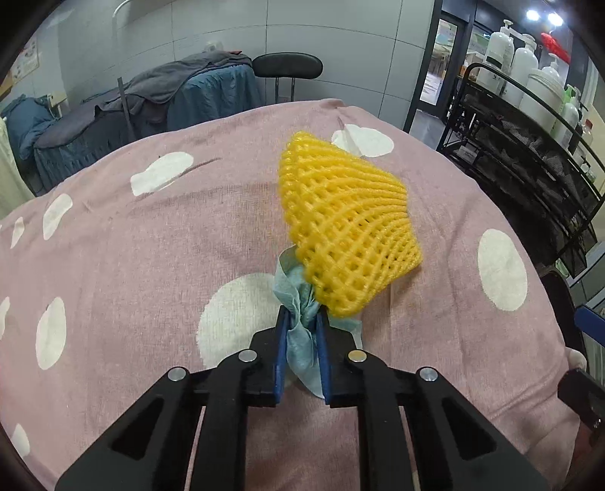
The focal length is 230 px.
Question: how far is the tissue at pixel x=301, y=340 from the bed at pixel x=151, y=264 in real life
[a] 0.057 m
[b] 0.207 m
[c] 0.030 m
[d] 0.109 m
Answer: d

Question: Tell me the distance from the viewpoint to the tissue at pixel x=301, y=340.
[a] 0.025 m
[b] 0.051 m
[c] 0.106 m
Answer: c

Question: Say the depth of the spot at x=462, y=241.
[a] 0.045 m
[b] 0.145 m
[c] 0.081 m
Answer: b

